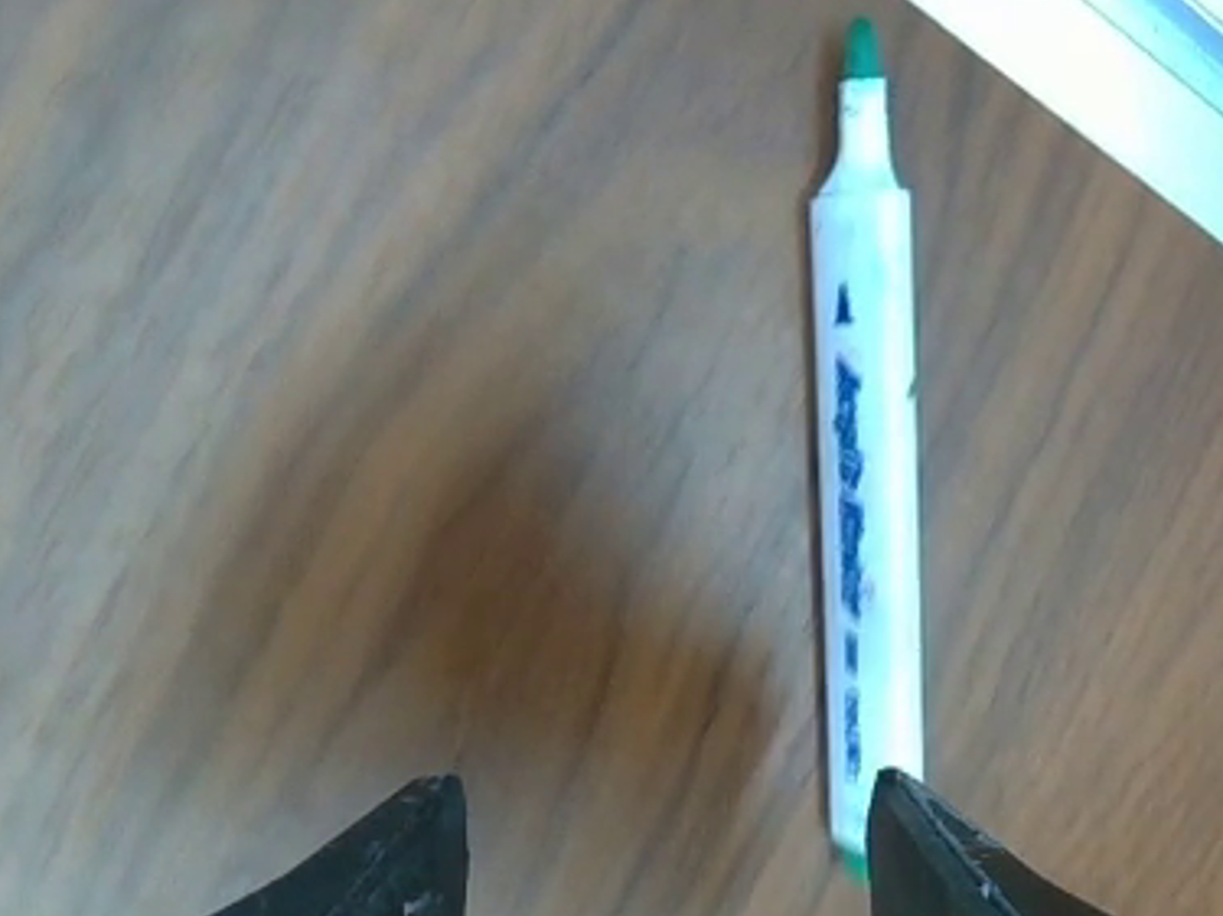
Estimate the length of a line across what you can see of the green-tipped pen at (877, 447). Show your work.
True size ≈ 1.4 cm
Edge pixels: (813, 449), (917, 446)
Size in pixels = √((917 - 813)² + (449 - 446)²) = 104 px
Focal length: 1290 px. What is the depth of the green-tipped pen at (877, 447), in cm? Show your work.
Distance = focal length × true size / size in pixels = 1290 × 1.4 / 104 = 17.4 cm
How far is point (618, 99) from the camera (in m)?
0.16
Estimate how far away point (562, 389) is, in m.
0.17
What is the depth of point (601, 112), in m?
0.16
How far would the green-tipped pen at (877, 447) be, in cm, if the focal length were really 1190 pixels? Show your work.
Distance = focal length × true size / size in pixels = 1190 × 1.4 / 104 = 16.0 cm
